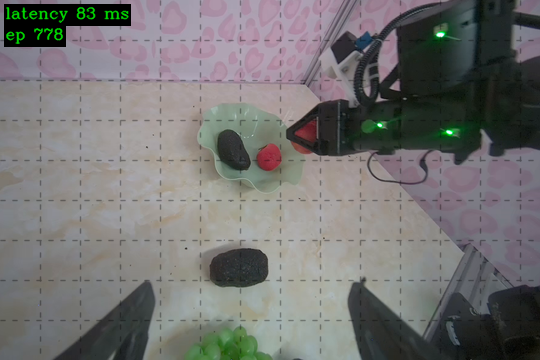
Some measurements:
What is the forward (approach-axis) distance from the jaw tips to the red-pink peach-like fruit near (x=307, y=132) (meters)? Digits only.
0.246
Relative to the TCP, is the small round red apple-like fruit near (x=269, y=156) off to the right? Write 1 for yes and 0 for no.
1
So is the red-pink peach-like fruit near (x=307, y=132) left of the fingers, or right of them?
right
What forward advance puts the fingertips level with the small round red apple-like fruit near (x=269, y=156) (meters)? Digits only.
0.341
